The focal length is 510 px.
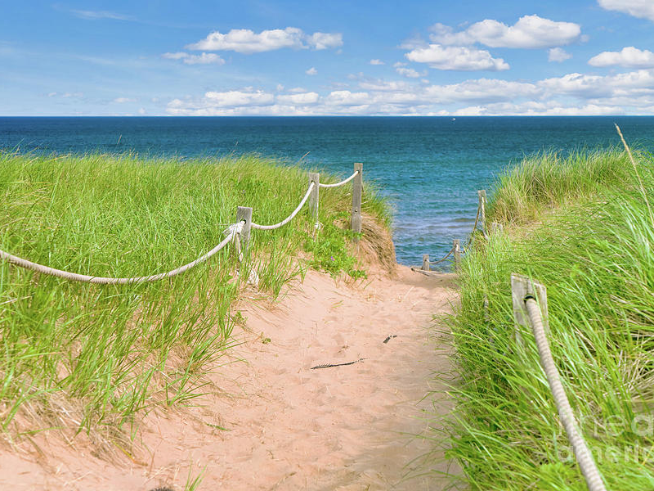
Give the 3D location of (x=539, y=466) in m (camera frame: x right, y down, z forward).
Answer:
(0.91, 0.95, 2.18)

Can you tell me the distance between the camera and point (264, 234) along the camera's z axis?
21.4 ft

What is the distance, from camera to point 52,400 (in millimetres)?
2883

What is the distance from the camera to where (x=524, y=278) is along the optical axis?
243cm

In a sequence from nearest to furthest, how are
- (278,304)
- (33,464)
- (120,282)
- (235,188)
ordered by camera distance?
(33,464)
(120,282)
(278,304)
(235,188)

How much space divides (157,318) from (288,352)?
1593mm

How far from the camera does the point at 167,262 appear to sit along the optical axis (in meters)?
4.55

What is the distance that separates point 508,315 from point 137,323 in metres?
2.68

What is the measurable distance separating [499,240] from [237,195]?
3.93m

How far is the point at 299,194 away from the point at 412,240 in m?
8.56

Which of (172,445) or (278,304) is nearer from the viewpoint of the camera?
(172,445)

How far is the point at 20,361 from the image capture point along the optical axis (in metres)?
2.84

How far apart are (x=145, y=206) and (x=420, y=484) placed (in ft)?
13.6

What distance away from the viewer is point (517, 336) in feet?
8.60

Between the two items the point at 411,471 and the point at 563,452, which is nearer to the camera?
the point at 563,452

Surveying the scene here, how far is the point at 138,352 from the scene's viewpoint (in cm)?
385

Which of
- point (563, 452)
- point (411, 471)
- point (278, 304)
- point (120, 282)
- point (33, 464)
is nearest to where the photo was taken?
point (563, 452)

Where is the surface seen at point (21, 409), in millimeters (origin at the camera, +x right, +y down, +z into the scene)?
(-1618, 869, 2762)

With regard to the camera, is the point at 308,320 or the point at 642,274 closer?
the point at 642,274

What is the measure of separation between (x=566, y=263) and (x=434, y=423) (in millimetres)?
1426

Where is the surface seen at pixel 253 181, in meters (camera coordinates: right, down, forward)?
(-1.18, -1.03, 8.27)

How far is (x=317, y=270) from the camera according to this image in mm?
7517

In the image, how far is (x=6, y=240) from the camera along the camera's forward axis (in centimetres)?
367
